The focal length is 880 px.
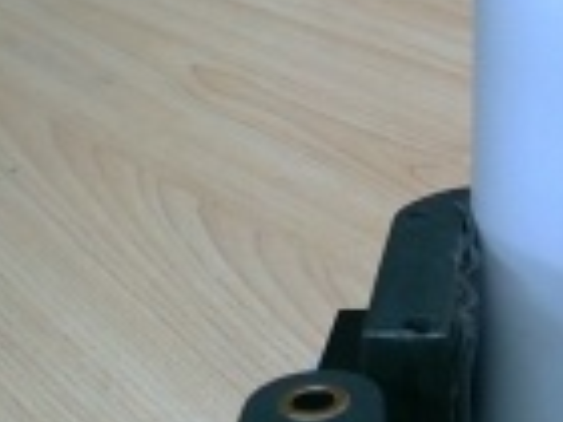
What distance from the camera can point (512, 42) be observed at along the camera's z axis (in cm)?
8.8

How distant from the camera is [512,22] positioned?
0.088 metres

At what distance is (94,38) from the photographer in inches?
16.73

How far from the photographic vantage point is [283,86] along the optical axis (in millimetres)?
358

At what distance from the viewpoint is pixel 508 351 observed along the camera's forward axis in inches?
3.51

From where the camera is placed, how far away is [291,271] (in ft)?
0.924

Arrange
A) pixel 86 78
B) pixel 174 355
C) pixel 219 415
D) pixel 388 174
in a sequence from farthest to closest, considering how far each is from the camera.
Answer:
pixel 86 78
pixel 388 174
pixel 174 355
pixel 219 415

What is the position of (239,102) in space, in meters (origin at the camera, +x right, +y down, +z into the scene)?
(-0.015, -0.043, 0.358)

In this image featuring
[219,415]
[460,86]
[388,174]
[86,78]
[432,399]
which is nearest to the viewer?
[432,399]

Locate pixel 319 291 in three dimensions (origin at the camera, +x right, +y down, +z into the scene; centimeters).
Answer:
(1.2, 2.4, 27.2)

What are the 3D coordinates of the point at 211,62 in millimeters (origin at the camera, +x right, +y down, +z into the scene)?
(-27, -62, 385)

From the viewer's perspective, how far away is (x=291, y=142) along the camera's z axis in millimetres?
330

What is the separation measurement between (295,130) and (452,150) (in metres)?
0.063

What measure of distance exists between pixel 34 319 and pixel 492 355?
0.756 feet

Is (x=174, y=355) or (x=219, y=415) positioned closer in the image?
(x=219, y=415)

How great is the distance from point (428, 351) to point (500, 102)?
0.101 feet

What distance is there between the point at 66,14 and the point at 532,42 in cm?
39.1

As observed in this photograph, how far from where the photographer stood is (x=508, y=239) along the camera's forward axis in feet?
0.293

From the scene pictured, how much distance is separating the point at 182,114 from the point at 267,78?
3.6 cm

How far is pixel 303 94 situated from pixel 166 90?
6.0cm

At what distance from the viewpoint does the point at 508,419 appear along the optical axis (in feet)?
0.294

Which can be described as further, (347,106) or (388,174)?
(347,106)

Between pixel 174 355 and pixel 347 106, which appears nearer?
pixel 174 355
